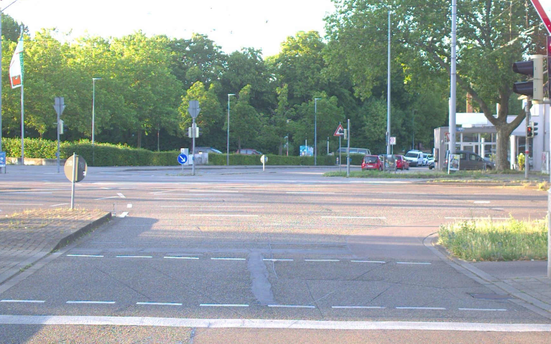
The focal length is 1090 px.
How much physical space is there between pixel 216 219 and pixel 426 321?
44.9 ft

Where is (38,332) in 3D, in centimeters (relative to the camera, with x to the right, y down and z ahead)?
(-205, 138, 944)

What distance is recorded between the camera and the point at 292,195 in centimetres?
3312

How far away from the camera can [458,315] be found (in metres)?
11.2

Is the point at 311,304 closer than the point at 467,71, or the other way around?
the point at 311,304

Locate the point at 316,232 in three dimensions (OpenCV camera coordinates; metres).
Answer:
(0.79, 1.17, 21.15)

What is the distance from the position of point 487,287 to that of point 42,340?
6642 millimetres

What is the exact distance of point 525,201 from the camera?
31520 mm

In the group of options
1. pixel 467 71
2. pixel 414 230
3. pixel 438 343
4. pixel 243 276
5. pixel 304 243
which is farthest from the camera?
pixel 467 71

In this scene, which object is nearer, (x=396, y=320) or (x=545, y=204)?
(x=396, y=320)

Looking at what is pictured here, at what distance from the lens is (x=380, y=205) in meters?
29.1

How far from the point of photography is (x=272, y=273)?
14.3m

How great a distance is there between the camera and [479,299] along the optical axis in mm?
12575

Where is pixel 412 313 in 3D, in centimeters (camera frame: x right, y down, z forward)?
(141, 145, 1122)

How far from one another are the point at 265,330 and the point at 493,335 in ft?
6.77

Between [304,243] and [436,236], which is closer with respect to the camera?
[304,243]

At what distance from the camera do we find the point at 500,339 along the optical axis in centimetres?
956

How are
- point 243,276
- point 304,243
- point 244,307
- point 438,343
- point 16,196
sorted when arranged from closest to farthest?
1. point 438,343
2. point 244,307
3. point 243,276
4. point 304,243
5. point 16,196

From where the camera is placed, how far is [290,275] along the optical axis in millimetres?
14281

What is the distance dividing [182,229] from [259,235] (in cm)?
183

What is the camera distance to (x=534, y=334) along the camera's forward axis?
32.8 feet

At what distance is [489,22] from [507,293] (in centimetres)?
5902

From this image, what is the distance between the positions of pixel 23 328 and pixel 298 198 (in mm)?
22011
